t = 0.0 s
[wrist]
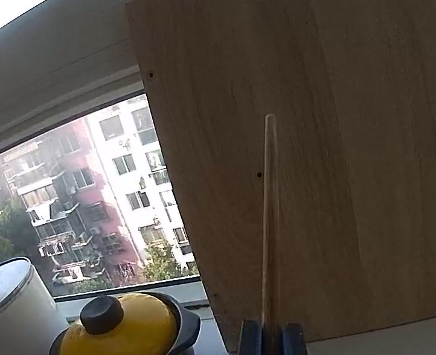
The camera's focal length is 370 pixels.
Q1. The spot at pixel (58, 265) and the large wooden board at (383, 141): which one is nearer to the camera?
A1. large wooden board at (383, 141)

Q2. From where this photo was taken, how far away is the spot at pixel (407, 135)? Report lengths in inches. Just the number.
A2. 12.7

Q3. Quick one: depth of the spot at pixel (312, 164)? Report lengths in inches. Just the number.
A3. 13.6

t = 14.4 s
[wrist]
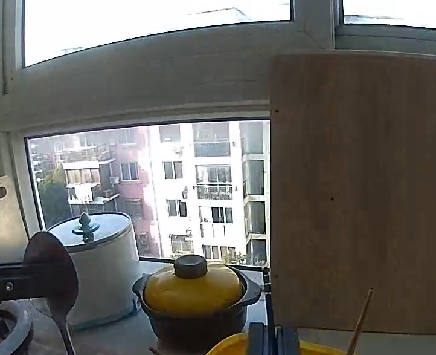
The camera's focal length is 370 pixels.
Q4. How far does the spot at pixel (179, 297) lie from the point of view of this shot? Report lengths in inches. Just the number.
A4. 19.5

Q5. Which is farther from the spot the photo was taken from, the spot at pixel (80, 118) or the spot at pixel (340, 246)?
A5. spot at pixel (80, 118)

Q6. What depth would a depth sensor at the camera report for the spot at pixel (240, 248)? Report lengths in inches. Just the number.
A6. 28.0

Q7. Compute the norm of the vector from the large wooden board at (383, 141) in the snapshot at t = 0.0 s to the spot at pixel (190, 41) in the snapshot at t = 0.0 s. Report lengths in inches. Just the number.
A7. 8.1

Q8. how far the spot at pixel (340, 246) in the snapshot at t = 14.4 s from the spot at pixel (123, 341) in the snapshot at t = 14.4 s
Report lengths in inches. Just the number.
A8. 14.6

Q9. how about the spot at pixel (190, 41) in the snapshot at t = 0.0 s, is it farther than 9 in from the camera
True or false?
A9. true

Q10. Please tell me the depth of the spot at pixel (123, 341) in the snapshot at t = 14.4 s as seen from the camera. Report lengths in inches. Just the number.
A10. 21.2

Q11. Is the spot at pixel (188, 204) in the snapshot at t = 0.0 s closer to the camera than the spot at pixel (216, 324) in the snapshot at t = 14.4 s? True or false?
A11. true

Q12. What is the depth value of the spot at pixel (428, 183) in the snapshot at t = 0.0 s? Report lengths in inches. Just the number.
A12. 12.9

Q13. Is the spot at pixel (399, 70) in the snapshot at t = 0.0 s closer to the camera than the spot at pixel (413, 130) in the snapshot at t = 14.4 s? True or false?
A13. true

